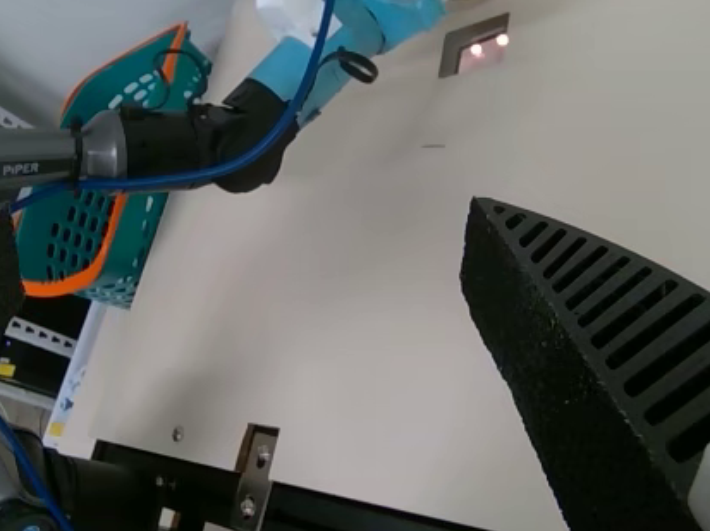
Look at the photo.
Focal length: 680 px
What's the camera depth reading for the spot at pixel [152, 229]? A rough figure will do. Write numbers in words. seventy-eight centimetres
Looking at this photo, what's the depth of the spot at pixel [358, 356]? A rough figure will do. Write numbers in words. fifty-three centimetres
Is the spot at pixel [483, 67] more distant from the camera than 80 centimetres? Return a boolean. false
